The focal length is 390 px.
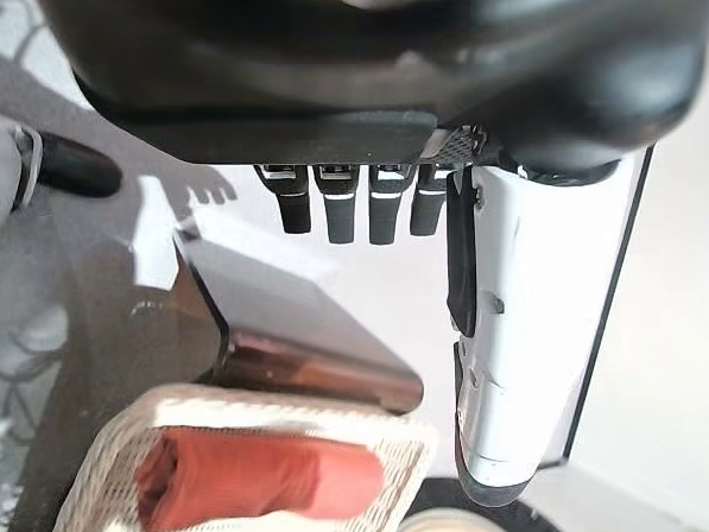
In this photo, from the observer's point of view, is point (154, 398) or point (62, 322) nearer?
point (154, 398)

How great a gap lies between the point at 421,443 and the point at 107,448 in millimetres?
282

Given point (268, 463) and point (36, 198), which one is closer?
point (268, 463)

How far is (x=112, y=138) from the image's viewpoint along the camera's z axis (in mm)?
555

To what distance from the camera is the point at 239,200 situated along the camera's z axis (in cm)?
66.1

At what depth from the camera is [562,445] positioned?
4.825 ft

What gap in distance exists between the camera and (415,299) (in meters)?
0.922

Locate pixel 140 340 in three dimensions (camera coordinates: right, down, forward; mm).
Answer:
(-330, 115, 606)

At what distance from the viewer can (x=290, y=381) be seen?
357 mm

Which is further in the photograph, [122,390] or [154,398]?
[122,390]

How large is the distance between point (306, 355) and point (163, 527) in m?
0.165

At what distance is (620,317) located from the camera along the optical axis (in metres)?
1.399

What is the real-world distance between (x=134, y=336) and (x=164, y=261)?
12.2 centimetres

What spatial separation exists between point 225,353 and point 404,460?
0.721 ft

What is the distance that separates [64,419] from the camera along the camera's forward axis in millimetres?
556

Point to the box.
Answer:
(287, 335)

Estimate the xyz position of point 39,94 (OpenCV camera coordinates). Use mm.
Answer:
(-405, -221, 506)

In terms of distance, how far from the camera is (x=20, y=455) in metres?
0.525

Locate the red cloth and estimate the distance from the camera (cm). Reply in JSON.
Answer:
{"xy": [255, 480], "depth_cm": 30.9}
